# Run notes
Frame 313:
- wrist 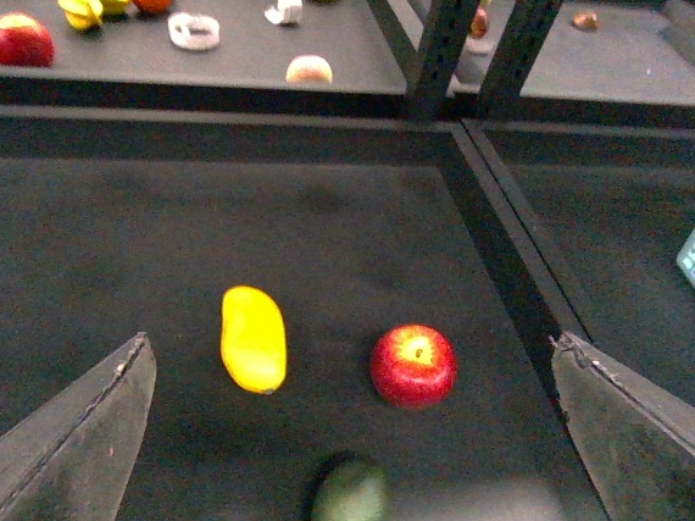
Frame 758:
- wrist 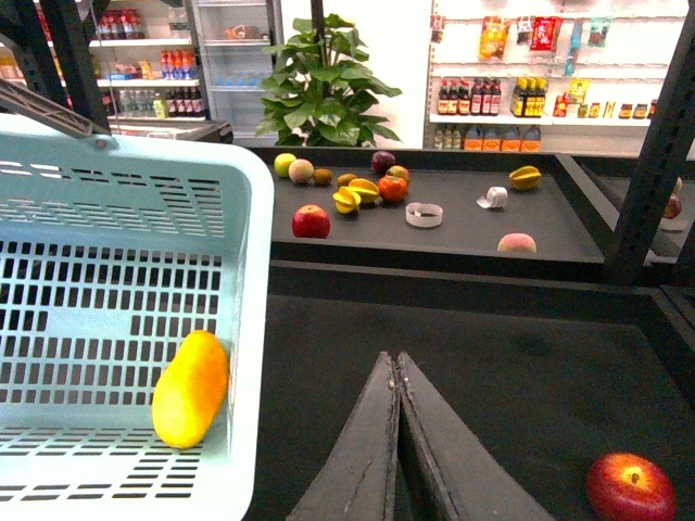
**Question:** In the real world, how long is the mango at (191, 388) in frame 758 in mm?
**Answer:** 106

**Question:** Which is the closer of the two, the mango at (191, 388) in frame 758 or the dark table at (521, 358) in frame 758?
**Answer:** mango

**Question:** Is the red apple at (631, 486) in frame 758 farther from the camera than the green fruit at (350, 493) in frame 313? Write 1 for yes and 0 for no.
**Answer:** 1

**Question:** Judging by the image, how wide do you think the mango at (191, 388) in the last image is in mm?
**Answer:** 64

